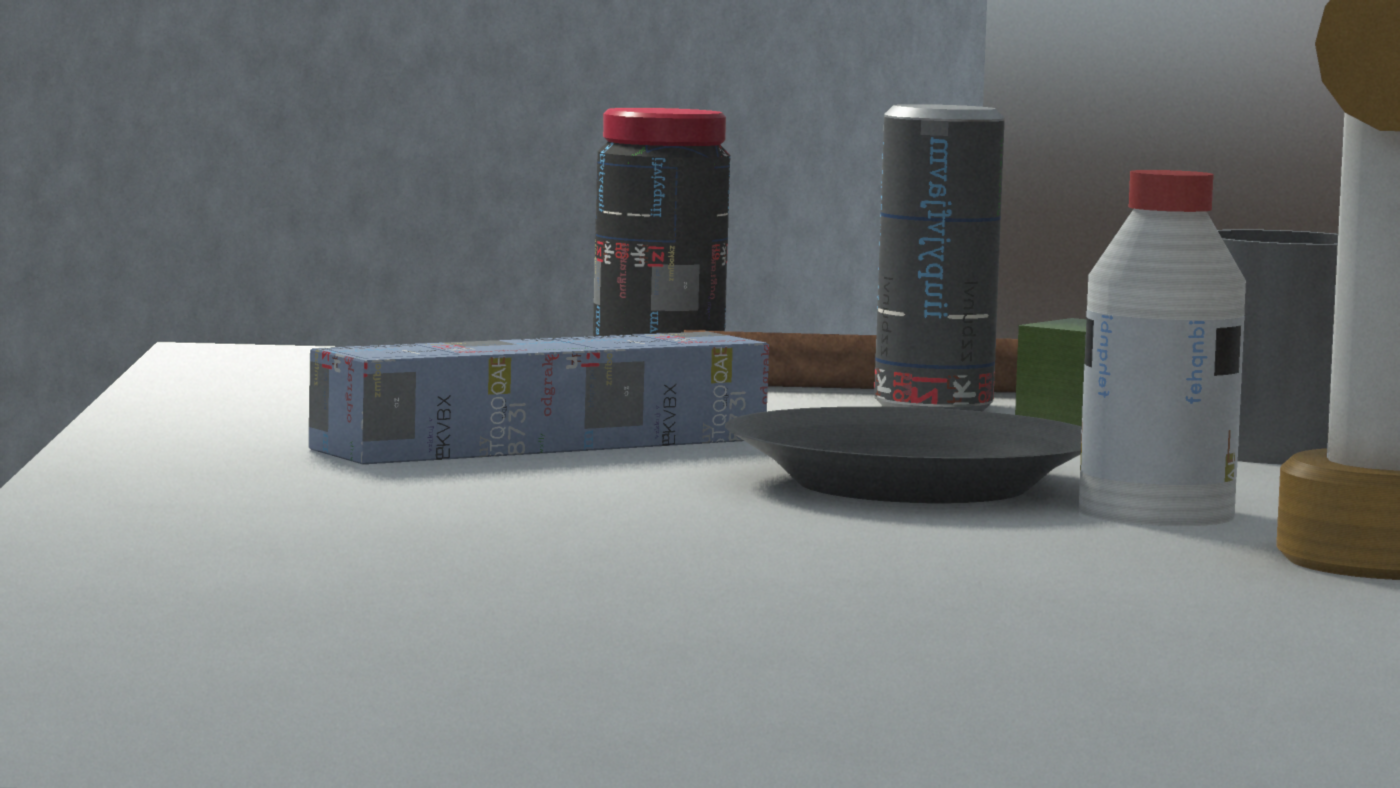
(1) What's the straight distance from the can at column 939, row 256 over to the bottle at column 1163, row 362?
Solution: 1.0 feet
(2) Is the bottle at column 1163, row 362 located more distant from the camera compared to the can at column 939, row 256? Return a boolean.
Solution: false
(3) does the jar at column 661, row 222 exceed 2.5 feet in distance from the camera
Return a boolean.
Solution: true
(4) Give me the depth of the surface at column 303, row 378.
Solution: 5.4 feet
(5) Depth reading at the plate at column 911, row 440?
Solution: 4.7 feet
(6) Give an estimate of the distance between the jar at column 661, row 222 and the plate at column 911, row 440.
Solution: 1.0 feet
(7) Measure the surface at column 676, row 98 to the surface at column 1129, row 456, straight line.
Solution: 15.7 feet
